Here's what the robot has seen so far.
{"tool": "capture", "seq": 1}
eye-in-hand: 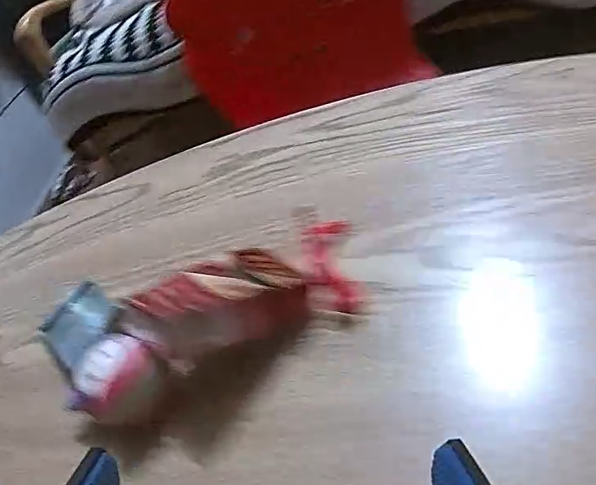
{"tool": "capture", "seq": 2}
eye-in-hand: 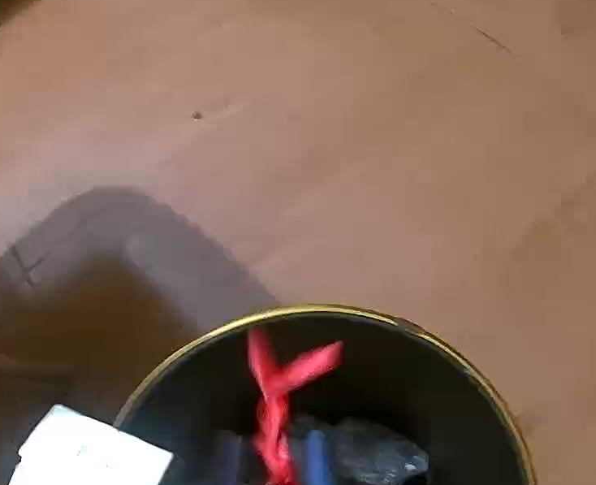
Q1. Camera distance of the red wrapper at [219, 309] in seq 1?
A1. It's 0.253 m away.

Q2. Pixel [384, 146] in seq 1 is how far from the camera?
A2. 0.366 m or so.

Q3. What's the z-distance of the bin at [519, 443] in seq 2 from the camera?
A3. Around 0.237 m.

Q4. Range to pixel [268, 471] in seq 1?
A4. I'd say 0.221 m.

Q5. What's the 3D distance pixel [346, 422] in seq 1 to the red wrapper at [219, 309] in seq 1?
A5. I get 0.086 m.

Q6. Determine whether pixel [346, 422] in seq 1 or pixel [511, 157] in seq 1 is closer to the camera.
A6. Pixel [346, 422] in seq 1 is closer.

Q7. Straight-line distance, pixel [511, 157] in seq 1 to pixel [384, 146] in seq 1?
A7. About 0.096 m.

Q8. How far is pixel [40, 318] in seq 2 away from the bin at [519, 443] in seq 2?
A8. Best guess: 0.562 m.

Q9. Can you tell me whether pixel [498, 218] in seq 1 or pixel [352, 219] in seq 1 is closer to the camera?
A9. Pixel [498, 218] in seq 1 is the nearer one.

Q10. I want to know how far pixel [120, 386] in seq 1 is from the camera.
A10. Estimated at 0.249 m.

